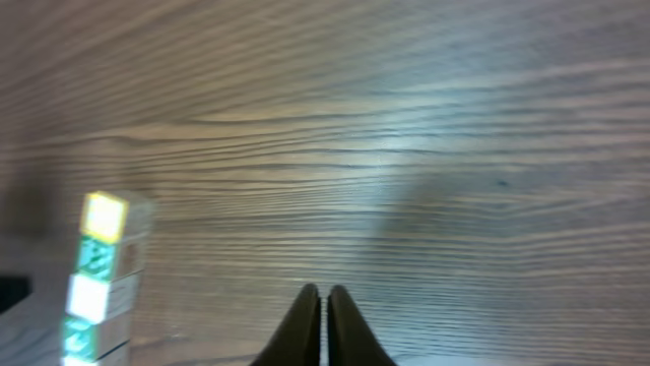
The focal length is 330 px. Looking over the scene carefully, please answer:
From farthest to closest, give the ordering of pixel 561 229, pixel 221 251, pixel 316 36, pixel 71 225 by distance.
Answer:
pixel 71 225 → pixel 221 251 → pixel 316 36 → pixel 561 229

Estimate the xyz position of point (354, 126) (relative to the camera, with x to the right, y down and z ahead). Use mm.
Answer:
(21, -34, 206)

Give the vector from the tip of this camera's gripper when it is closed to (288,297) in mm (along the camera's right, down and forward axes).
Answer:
(-22, 44, 128)

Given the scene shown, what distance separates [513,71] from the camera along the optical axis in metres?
0.181

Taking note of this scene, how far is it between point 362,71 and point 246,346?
0.667 feet

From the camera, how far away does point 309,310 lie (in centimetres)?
7.5

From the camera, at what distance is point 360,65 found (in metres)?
0.203

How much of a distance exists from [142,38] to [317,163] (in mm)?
166

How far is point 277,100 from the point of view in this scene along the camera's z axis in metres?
0.219

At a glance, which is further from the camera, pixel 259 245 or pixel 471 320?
pixel 259 245

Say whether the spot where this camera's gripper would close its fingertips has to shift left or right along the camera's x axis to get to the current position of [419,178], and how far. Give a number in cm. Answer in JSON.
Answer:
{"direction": "right", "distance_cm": 5.9}

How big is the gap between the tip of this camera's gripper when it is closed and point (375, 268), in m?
0.118

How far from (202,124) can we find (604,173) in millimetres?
245

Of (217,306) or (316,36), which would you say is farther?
(217,306)

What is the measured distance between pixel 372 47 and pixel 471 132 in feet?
0.256

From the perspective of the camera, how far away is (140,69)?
0.812ft

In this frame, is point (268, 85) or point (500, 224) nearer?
point (500, 224)

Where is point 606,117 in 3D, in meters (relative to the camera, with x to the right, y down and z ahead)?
(0.148, -0.033, 0.170)

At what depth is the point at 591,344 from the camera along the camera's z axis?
0.579 ft

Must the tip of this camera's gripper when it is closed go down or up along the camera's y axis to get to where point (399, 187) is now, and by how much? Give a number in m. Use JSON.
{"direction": "up", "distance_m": 0.031}

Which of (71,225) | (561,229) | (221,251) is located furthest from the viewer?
(71,225)

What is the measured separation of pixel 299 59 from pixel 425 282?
0.160m

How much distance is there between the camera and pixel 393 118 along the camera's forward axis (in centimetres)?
19.9

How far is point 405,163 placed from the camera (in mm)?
199

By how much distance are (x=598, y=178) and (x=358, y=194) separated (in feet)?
0.422

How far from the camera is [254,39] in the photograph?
22.1 centimetres

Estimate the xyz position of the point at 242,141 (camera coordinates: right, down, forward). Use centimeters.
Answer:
(-5.5, -2.7, 22.7)
